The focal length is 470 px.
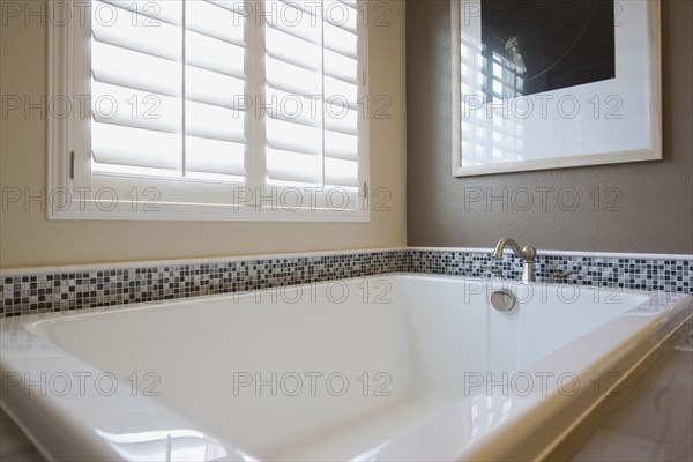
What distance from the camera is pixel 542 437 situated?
1.75 ft

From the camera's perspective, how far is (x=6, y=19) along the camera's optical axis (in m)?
1.19

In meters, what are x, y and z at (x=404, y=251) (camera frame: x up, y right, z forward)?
(-0.10, 0.29, 2.31)

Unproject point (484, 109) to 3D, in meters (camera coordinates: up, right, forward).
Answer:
(0.53, 0.60, 2.04)

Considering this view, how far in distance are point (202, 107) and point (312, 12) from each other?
0.67 metres

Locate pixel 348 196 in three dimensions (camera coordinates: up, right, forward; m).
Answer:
(0.15, 0.01, 2.04)

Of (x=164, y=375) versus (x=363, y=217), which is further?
(x=363, y=217)

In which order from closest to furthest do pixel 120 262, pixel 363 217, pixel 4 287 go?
pixel 4 287
pixel 120 262
pixel 363 217

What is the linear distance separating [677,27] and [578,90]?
1.13 ft

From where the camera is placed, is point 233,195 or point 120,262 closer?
point 120,262

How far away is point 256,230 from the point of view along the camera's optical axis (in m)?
1.72

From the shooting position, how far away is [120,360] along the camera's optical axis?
1.16 meters

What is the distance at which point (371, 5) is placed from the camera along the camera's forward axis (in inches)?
85.8

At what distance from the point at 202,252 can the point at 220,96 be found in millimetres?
522

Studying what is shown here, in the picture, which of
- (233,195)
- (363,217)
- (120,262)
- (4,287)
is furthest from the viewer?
(363,217)

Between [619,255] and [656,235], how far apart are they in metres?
0.13

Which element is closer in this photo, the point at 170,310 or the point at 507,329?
the point at 170,310

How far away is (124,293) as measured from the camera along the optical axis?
1351mm

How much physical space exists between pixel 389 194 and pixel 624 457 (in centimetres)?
173

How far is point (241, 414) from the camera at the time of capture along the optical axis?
136 centimetres

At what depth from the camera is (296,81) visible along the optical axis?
1.82 m

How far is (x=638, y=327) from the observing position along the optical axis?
37.6 inches

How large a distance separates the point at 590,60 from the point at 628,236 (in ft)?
2.16
